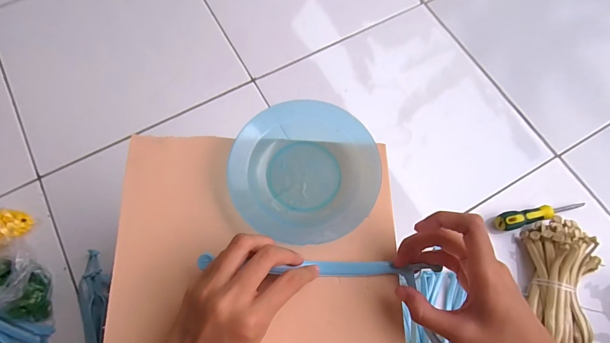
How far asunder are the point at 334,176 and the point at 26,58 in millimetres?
746

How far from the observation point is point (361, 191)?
296mm

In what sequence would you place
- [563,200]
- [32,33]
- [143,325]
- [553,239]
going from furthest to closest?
1. [32,33]
2. [563,200]
3. [553,239]
4. [143,325]

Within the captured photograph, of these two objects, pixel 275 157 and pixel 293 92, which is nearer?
pixel 275 157

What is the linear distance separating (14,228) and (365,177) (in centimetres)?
54.1

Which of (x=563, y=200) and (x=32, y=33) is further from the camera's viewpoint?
(x=32, y=33)

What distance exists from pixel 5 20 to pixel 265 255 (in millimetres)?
774

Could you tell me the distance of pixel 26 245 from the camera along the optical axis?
1.592 ft

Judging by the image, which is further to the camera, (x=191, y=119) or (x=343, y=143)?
(x=191, y=119)

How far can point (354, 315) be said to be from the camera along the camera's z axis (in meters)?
0.277

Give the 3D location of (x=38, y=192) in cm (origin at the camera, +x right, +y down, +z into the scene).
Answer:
(-43.3, 3.4, 54.4)

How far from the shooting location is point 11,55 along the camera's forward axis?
665mm

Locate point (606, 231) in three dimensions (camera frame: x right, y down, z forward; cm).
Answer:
(49.8, 10.0, 55.3)

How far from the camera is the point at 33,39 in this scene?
69.2 cm

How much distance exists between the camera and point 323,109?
0.313m

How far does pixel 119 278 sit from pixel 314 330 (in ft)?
0.548

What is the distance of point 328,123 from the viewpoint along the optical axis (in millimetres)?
313

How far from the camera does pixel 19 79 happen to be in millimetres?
681

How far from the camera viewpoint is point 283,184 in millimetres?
310

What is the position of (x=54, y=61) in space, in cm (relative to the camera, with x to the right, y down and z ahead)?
(-54.3, -23.8, 72.7)

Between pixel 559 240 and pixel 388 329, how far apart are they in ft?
1.226

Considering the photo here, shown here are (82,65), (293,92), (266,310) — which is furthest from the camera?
(293,92)

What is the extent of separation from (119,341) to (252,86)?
0.466 meters
